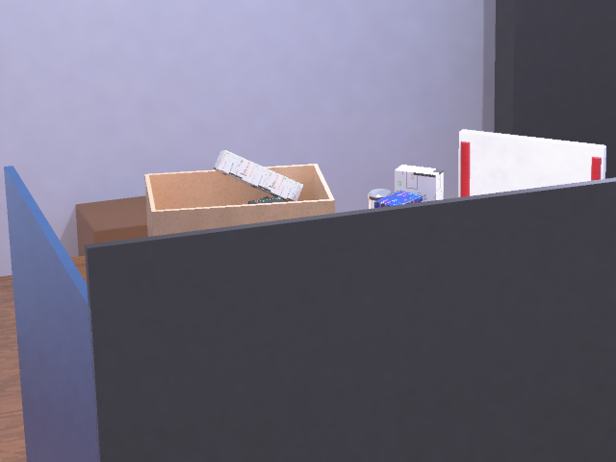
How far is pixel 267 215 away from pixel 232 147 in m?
2.908

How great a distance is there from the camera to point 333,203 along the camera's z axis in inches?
153.08

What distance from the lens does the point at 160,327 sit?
127.92 inches

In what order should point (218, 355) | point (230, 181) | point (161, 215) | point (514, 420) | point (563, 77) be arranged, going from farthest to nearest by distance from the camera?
point (563, 77) > point (230, 181) > point (161, 215) > point (514, 420) > point (218, 355)

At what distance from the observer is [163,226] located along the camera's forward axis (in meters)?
3.854

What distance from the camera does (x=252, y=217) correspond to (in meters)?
3.874

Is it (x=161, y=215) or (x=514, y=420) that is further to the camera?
(x=161, y=215)

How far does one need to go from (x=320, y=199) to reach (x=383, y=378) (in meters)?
0.724

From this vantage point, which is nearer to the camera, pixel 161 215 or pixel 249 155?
pixel 161 215

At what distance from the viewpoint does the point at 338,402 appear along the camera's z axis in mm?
3408

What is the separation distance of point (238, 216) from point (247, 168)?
0.620 feet

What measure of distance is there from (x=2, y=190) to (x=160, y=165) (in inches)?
22.44

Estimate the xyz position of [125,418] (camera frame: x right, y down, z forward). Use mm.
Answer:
(-320, 328, 3282)

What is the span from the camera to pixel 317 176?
4.076 meters

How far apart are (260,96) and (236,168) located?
108.02 inches

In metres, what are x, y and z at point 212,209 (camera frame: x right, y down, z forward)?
(-0.197, -0.045, 3.856)

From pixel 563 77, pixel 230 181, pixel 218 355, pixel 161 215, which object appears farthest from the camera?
pixel 563 77

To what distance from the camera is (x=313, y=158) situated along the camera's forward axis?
6.884 meters

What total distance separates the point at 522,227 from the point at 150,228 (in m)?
0.900

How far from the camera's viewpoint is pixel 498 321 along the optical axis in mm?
3462

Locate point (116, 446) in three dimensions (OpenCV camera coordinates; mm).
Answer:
(-336, 379, 3293)

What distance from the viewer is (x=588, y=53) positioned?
6.472 meters

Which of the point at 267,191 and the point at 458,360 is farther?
the point at 267,191
